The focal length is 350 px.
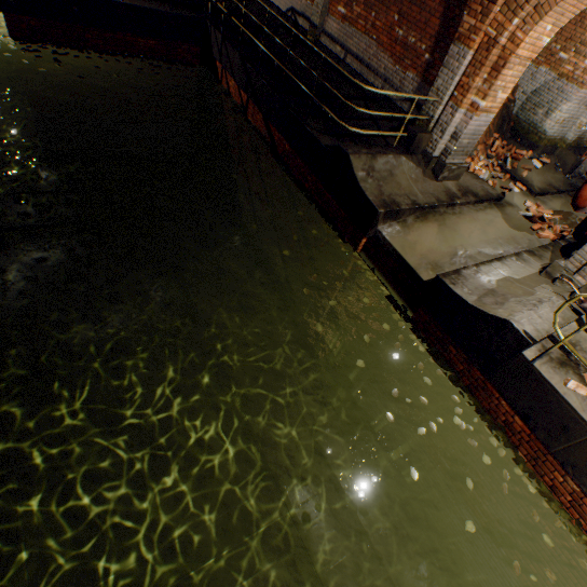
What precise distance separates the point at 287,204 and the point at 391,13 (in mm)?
4821

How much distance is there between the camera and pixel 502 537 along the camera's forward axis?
552 cm

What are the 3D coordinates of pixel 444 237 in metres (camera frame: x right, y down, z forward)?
(3.00, -1.09, 6.73)

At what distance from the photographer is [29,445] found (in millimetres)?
7123

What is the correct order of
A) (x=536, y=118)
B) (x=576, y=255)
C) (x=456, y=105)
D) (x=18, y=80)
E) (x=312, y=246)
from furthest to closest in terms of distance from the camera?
(x=18, y=80) → (x=536, y=118) → (x=312, y=246) → (x=456, y=105) → (x=576, y=255)

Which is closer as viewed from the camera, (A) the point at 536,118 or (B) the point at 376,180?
(B) the point at 376,180

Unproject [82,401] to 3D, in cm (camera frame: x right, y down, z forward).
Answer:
(-469, 244, 790)

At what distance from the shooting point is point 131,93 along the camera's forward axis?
11.4 meters

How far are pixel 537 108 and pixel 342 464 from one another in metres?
11.5

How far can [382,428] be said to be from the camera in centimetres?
771

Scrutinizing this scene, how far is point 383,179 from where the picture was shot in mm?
7041

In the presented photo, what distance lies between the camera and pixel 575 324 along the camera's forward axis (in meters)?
5.22

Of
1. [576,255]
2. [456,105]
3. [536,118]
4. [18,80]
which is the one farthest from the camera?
[18,80]

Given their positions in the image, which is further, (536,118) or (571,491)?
(536,118)

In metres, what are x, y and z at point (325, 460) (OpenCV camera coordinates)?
(0.76, 3.89, 7.85)

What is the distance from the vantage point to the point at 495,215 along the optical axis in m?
7.95

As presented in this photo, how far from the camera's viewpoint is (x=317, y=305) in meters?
9.00

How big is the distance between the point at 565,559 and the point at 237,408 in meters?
6.66

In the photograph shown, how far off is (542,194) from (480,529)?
879 centimetres

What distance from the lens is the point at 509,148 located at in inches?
415

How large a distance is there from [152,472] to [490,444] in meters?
6.64

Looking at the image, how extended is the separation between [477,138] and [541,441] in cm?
619

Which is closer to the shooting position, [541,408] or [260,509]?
[541,408]
